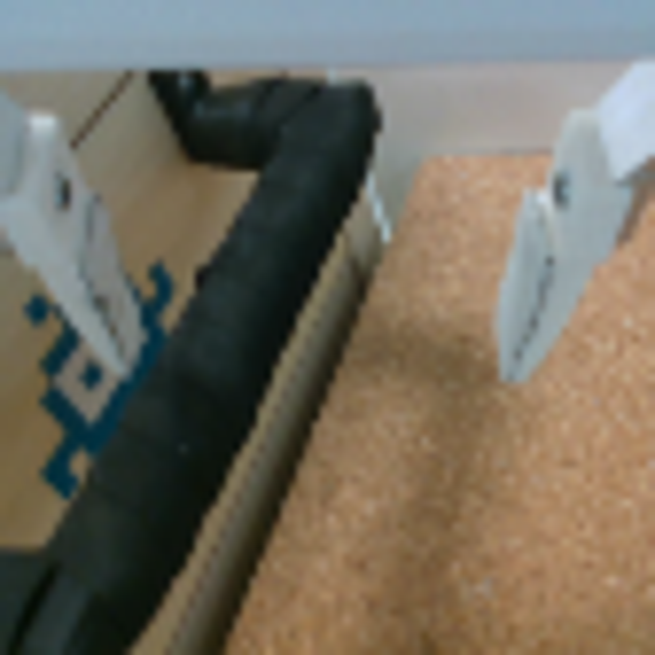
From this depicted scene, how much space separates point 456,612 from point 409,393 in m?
0.107

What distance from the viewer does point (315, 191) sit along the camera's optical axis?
0.248 meters

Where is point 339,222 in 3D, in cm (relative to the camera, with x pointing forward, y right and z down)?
(25.7, 0.1, -3.3)

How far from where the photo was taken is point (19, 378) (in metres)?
0.250

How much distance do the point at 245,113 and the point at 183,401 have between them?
12.7 cm

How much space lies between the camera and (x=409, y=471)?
1.169ft

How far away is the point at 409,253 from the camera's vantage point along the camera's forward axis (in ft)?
1.467

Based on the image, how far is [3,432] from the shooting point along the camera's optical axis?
0.246 m

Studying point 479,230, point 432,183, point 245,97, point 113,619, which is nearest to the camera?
point 113,619

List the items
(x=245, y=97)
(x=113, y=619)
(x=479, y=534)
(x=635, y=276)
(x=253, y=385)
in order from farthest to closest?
(x=635, y=276), (x=479, y=534), (x=245, y=97), (x=253, y=385), (x=113, y=619)

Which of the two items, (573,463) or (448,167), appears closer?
(573,463)

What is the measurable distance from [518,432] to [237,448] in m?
0.178

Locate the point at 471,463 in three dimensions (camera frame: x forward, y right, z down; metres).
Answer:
(0.350, 0.058, 0.058)

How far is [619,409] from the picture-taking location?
0.345 meters

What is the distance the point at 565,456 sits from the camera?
339mm

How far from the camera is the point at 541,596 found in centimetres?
30.4

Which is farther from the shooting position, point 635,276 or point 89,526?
point 635,276

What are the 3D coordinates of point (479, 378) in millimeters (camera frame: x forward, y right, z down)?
(378, 66, 23)

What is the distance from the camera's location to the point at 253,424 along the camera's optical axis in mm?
217

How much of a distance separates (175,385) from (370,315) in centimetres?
22.9

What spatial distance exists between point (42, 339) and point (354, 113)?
0.123 meters

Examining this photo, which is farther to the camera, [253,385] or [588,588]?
[588,588]

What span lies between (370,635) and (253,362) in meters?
0.150
